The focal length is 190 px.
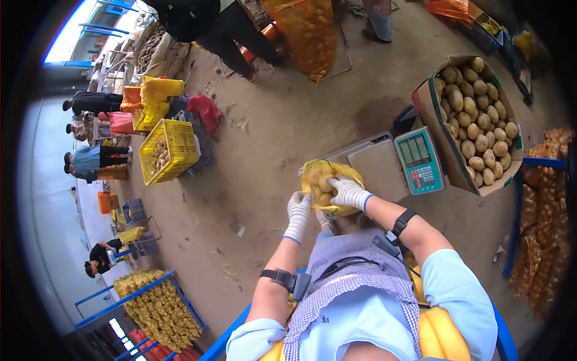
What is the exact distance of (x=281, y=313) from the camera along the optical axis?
0.958 ft

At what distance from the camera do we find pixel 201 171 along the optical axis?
4.840 feet

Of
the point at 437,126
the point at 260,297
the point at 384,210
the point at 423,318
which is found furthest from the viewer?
the point at 437,126

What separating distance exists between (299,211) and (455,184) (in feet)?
2.009

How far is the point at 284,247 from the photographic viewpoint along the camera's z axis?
0.425 metres

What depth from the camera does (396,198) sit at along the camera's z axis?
631 mm

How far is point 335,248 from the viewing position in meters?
0.637

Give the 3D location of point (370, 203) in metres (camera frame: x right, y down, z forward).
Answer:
(0.167, 0.044, 0.408)

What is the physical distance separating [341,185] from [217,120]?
1.336 m

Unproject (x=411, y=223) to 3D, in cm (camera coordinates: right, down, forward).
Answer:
(23.3, 7.9, 32.4)

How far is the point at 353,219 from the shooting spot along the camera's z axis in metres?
1.154

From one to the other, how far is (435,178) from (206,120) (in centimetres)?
166.7

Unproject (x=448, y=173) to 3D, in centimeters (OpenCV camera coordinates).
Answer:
(57.8, -4.4, 53.7)

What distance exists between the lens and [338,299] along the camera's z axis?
0.247 m

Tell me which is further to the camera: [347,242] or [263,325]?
[347,242]

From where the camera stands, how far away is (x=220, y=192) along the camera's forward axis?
1.470 m

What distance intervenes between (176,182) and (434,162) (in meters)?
2.163

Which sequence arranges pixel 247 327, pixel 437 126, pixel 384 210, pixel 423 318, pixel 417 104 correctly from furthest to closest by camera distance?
1. pixel 417 104
2. pixel 437 126
3. pixel 384 210
4. pixel 247 327
5. pixel 423 318

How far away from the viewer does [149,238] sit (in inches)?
82.70

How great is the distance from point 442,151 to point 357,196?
0.396 meters

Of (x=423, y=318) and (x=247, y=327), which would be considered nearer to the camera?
(x=423, y=318)

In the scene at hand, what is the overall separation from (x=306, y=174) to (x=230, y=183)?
104.0 cm
